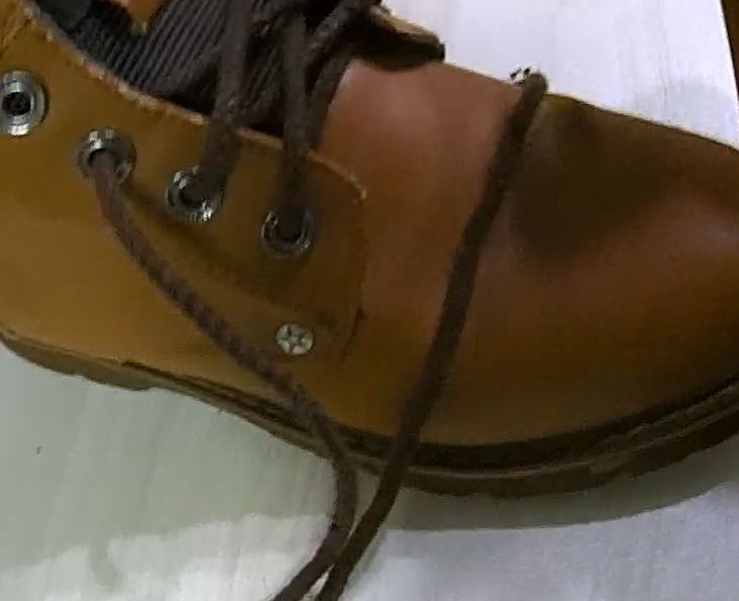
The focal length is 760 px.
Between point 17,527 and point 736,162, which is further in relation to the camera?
point 17,527

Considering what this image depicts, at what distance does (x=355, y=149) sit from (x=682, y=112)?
152mm

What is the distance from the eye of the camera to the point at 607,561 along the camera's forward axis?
18.0 cm

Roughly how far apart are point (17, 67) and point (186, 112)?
0.035 metres

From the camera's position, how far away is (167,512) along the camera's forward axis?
20.7 cm

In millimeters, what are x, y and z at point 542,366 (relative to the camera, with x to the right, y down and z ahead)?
(38, 13, 161)

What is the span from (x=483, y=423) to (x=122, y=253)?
89mm

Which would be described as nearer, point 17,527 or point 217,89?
point 217,89

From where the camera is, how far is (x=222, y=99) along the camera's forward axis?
0.483ft

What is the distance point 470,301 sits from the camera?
6.31 inches

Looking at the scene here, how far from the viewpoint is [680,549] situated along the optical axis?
0.178m

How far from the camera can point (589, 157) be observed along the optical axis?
166 mm

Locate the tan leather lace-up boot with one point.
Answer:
(534, 272)

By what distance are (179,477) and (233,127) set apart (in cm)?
11.2

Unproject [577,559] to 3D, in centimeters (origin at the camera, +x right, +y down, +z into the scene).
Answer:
(5.5, 6.5, 18.2)

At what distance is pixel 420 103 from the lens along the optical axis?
168mm

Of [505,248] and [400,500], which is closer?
[505,248]

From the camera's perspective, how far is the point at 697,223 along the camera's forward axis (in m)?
0.158
